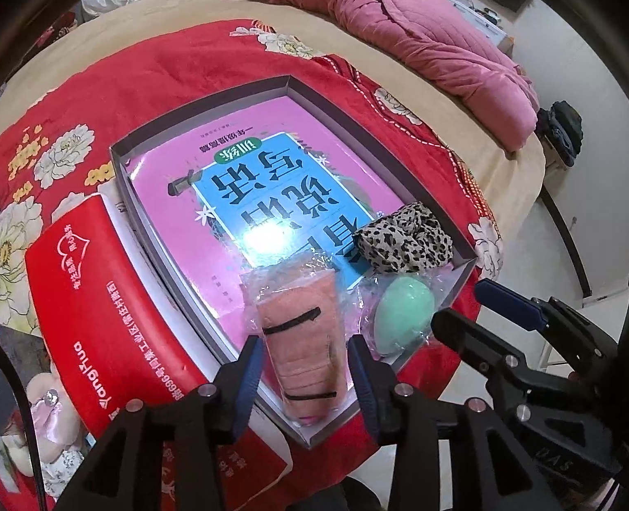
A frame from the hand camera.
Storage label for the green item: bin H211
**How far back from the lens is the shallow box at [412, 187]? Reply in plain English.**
I'd say 23 centimetres.

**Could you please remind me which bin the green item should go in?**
Bin H211.

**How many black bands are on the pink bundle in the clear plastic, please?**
Two.

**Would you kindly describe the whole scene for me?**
A shallow grey box sits on a red floral cloth, holding a purple-pink printed item with a blue panel, a leopard-print bundle, and pink and green items in clear plastic. A red printed booklet or folder lies to the left, and black gripper arms reach in from the bottom and right. A pink quilted cover and a pale floor are visible in the background.

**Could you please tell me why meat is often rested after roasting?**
Resting helps the meat hold on to more of its juices when it is sliced.

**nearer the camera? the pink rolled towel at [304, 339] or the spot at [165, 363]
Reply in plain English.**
That's the spot at [165, 363].

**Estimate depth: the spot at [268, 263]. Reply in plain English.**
Maybe 19 centimetres.

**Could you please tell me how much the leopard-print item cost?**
Sorry, the photo can't tell me that.

